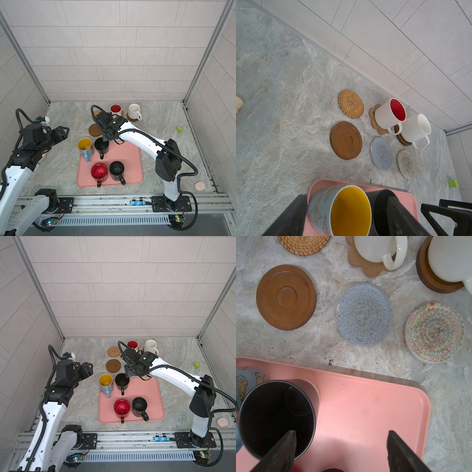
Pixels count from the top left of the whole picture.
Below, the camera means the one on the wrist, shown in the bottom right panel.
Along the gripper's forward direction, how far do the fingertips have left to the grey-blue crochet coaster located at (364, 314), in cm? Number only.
19.5

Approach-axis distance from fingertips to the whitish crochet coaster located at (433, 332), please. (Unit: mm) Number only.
180

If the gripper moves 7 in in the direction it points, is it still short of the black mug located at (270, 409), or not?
No

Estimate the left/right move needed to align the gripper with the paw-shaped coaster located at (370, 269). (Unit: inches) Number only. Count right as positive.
+2.5

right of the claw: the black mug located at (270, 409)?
No

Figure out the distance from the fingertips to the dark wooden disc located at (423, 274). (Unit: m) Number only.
0.294

